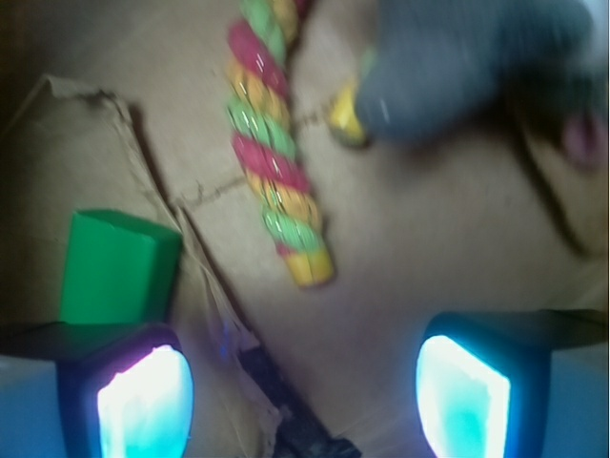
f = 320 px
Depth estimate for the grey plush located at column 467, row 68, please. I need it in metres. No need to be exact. 0.06 m
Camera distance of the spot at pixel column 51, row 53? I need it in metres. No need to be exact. 0.11 m
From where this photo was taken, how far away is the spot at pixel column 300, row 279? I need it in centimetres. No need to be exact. 10 cm
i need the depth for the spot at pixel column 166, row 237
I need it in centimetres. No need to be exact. 9 cm
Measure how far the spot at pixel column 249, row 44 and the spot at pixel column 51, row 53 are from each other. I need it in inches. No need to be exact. 3 in
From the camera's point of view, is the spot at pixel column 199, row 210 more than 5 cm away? yes
